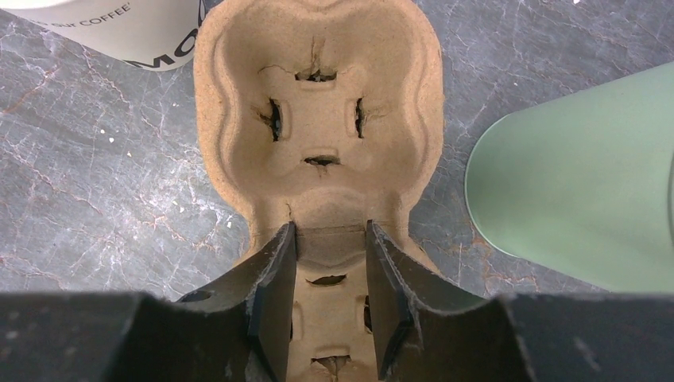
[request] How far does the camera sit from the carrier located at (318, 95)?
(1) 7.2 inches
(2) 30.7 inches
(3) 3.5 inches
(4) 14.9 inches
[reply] 1
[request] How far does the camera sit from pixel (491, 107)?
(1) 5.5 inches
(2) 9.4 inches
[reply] 2
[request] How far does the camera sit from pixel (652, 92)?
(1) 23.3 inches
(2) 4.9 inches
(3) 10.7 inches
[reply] 2
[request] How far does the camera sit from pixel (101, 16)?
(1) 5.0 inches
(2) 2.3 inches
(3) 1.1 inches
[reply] 1
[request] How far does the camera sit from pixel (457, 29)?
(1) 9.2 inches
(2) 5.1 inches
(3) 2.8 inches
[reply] 1
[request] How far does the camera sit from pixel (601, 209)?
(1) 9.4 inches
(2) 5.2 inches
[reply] 2
